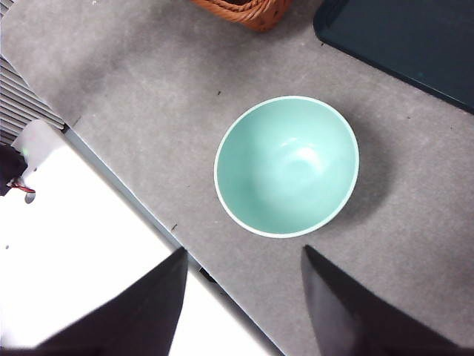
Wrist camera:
How far to go forward till I'm level with the round pale-green ceramic bowl at (288, 165)?
20.1 cm
Sideways adjustment for the round pale-green ceramic bowl at (288, 165)?
right: 4.4 cm
